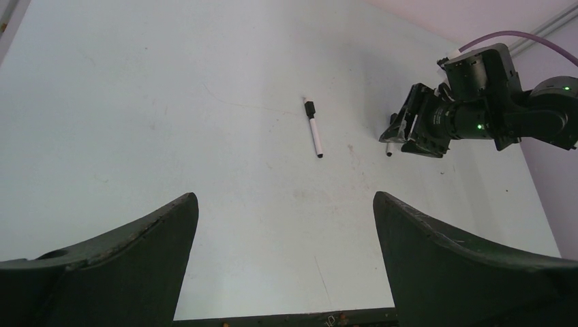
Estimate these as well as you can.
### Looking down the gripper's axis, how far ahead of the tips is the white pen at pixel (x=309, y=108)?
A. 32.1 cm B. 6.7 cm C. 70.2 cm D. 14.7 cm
A.

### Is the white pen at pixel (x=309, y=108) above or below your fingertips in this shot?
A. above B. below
A.

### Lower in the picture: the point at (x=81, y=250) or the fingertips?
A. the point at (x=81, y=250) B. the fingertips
A.

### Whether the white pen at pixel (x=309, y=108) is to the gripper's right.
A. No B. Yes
B.

